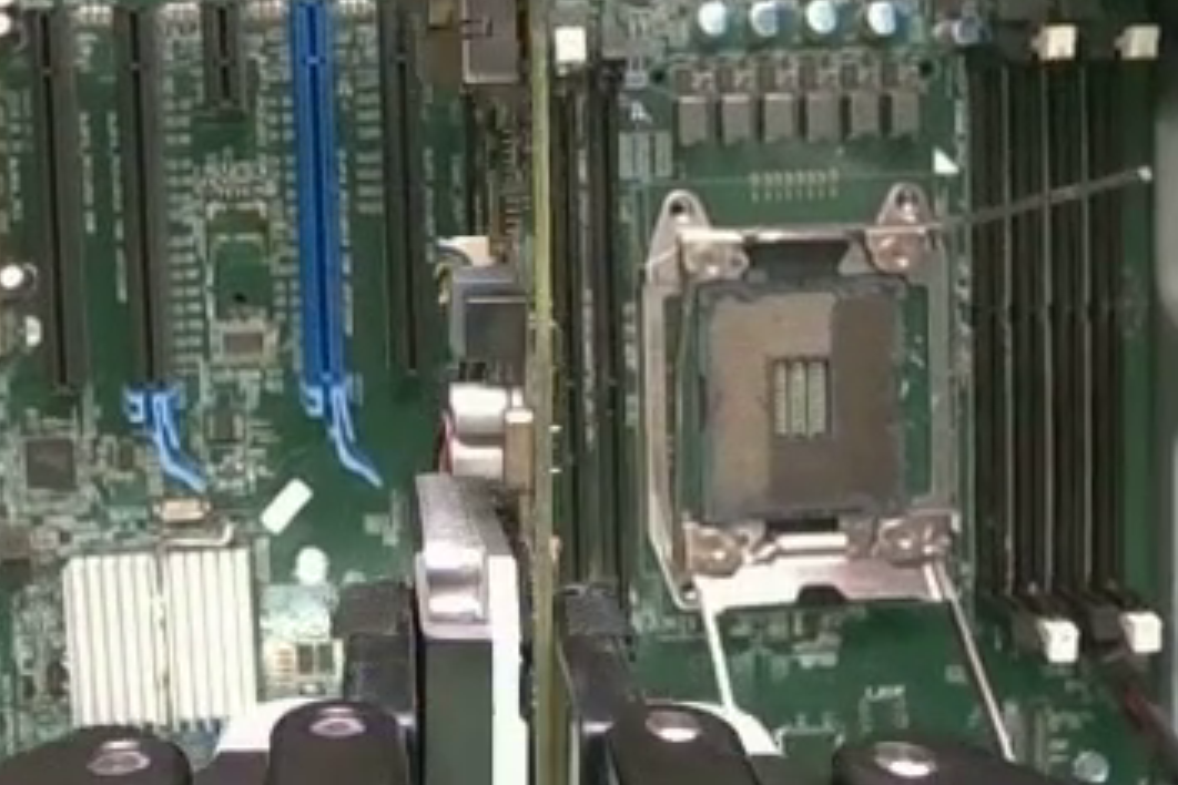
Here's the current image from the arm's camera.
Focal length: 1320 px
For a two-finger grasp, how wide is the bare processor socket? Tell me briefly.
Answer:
It's about 3.0 inches across.
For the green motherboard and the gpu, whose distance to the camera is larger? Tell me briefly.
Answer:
The green motherboard.
